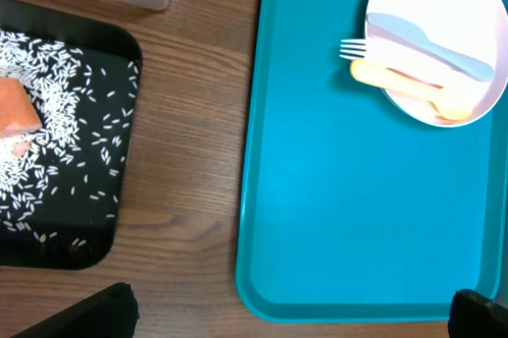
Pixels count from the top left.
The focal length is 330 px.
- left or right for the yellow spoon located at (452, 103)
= right
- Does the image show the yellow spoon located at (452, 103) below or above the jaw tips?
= above
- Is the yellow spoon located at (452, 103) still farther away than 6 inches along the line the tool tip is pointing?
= yes
